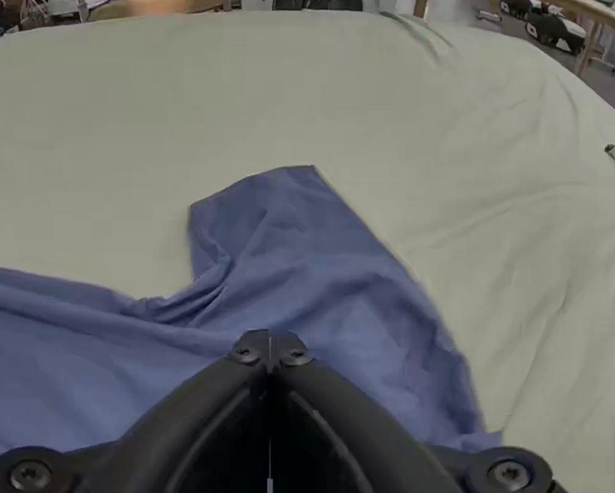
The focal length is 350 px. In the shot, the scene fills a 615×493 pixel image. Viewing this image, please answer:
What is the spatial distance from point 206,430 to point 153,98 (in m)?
0.45

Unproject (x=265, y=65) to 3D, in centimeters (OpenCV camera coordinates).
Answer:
(-6.2, -28.0, 48.8)

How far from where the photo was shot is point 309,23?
0.66 meters

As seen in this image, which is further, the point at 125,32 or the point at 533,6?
the point at 533,6

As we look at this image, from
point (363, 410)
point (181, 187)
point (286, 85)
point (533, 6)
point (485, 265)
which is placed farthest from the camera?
point (533, 6)

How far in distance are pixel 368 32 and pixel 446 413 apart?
0.71 m

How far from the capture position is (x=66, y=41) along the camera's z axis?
1.912ft

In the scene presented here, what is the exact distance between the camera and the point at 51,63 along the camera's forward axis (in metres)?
0.49

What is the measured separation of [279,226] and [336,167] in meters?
0.10

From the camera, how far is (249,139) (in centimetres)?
35.9

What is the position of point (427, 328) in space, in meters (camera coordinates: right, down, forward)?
(0.080, 0.056, 0.223)

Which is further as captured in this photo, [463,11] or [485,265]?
[463,11]

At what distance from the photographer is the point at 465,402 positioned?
0.20 meters

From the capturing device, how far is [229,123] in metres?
0.38

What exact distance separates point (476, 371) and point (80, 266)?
0.31 metres

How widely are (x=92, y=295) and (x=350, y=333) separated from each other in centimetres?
18.3

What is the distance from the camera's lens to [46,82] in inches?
17.16

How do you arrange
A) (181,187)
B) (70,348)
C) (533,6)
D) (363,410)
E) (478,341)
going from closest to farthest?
(363,410)
(70,348)
(478,341)
(181,187)
(533,6)

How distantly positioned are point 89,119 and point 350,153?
335 millimetres

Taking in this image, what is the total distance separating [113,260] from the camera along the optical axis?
0.25 metres

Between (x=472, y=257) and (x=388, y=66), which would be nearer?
(x=472, y=257)

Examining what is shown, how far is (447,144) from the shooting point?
38.0cm

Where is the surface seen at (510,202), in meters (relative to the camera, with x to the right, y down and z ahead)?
(0.216, -0.038, 0.328)
